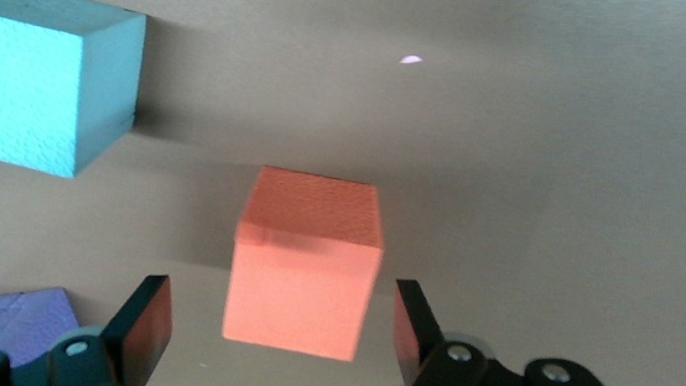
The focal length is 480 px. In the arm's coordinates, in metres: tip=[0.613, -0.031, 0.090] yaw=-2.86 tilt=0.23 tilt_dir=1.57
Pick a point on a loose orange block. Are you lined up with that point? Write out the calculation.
Loose orange block: pixel (306, 261)
Where the gripper would land: (292, 253)
Offset right in the picture: about 0.005 m
Offset up in the picture: about -0.004 m
Picture right, in the arm's axes = (cos(yaw), sin(yaw)) = (cos(-2.86), sin(-2.86)) = (-0.961, -0.278)
Picture up, in the arm's axes = (-sin(yaw), cos(yaw)) = (0.278, -0.961)
Move = offset right * picture right + offset up * picture up = 0.005 * (-0.961, -0.278) + (-0.004) * (0.278, -0.961) = (-0.006, 0.002) m
New position = tip + move = (0.613, -0.031) + (-0.006, 0.002) = (0.607, -0.029) m
Length of the move = sqrt((-0.006)^2 + 0.002^2) = 0.006 m
Lined up (within 0.02 m)? 0.006 < 0.02, so yes
